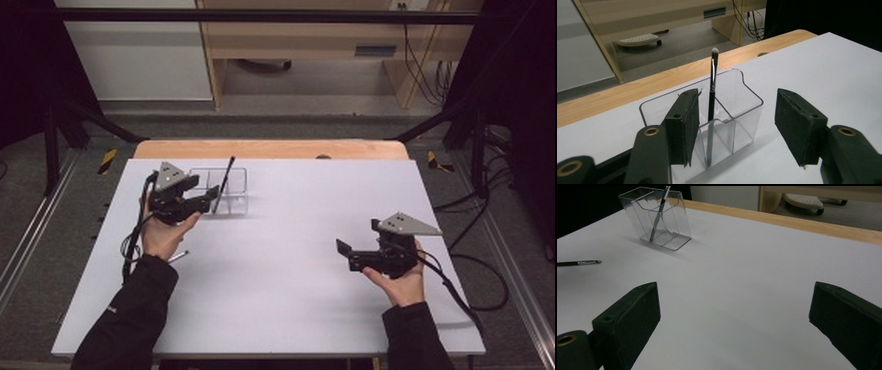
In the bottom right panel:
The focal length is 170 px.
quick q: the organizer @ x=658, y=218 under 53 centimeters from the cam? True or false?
True.
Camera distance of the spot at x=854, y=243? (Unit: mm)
318
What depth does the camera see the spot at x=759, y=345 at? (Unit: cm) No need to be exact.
20
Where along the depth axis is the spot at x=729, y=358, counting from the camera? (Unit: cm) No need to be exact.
19
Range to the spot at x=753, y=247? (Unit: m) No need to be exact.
0.34
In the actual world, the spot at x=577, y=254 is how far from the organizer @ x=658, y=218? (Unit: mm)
232
